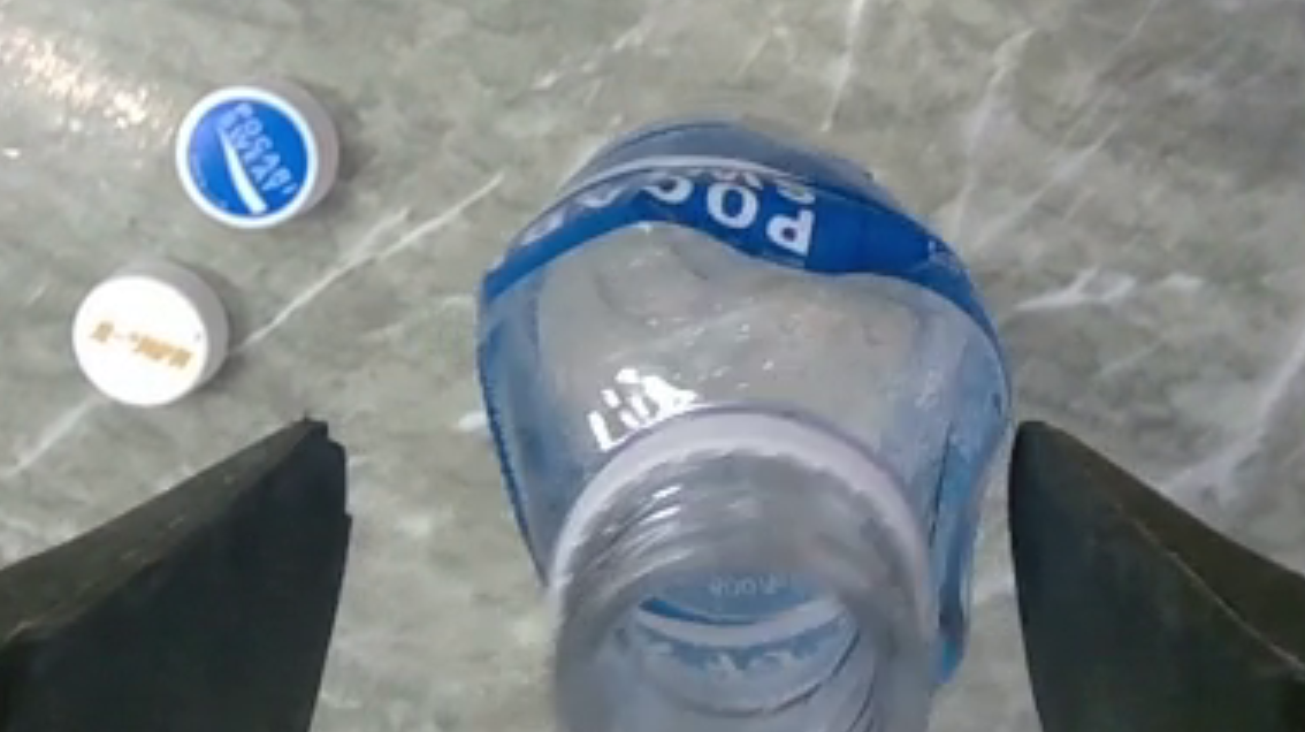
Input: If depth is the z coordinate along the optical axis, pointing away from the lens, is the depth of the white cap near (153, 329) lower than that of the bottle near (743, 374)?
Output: no
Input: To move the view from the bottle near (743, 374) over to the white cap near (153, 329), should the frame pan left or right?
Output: left
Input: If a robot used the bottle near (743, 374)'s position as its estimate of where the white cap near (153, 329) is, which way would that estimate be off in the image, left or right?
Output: right
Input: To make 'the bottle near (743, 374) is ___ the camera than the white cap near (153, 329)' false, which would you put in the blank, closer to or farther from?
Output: farther from
